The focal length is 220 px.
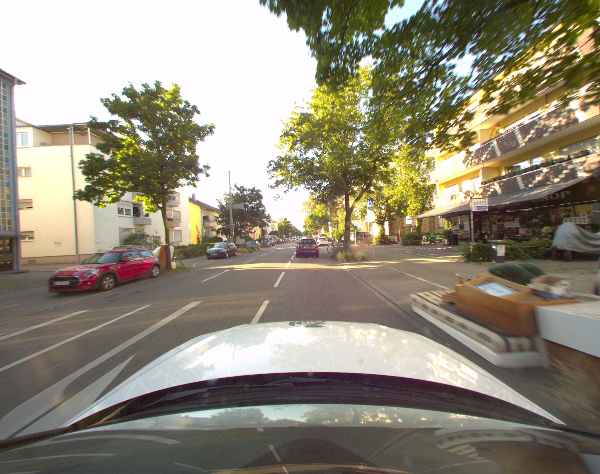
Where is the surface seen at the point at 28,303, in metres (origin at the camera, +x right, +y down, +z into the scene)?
(-8.33, 2.01, 6.79)

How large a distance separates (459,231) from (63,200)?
121 ft

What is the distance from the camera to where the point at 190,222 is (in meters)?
40.3

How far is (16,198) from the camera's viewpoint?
46.1 ft

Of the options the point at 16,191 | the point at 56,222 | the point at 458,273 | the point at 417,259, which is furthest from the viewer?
the point at 56,222

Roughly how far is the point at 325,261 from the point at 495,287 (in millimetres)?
11126

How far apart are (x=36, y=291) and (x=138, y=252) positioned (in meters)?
3.42

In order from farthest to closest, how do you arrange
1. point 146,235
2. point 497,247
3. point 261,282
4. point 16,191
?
point 146,235
point 16,191
point 497,247
point 261,282

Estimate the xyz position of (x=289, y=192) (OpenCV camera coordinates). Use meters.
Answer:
(-1.06, -2.92, 15.59)

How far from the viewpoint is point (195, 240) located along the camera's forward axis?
40.3m

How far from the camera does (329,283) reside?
7394 mm

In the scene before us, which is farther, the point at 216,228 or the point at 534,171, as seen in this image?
the point at 216,228

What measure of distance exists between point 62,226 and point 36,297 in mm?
17829

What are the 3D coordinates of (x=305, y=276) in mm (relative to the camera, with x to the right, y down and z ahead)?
(45, 1550, 8550)

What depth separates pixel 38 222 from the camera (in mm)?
19810

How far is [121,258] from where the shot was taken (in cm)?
891

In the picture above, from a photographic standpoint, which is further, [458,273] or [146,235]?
[146,235]

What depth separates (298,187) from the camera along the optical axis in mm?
15539

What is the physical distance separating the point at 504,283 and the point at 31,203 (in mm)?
31972

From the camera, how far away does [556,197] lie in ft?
40.0

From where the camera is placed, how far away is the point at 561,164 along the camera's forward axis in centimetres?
1106

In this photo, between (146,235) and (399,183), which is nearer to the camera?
(399,183)

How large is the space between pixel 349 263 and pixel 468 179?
48.5 ft
